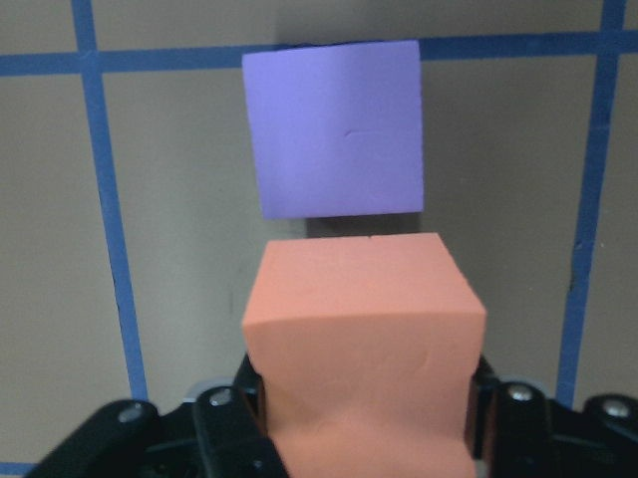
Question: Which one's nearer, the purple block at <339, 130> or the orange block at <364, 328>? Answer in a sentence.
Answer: The closer one is the orange block.

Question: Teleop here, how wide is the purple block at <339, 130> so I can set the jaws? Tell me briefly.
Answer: 5.9 cm or so.

